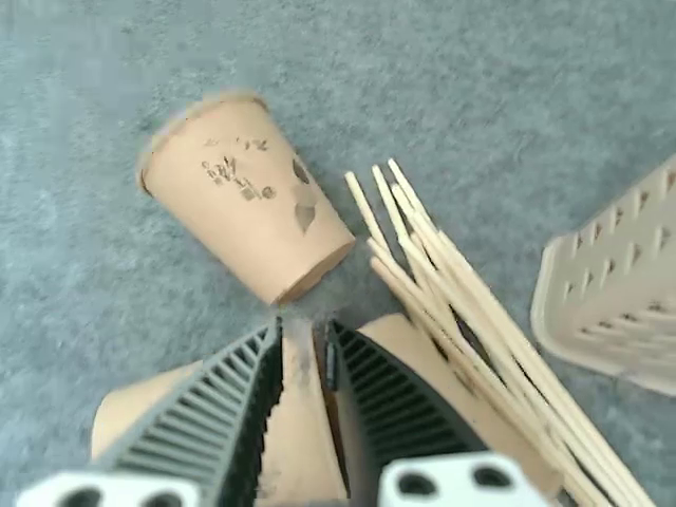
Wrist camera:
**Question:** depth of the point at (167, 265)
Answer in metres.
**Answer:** 0.251 metres

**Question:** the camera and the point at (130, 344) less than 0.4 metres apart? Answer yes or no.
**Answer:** yes

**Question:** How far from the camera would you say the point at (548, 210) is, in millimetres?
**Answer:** 270 millimetres

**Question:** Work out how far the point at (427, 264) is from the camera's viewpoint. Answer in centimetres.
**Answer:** 23.9 centimetres

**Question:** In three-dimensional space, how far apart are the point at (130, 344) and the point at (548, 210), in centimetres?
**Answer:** 23.5 centimetres

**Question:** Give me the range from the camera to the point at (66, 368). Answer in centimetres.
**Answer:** 23.5 centimetres

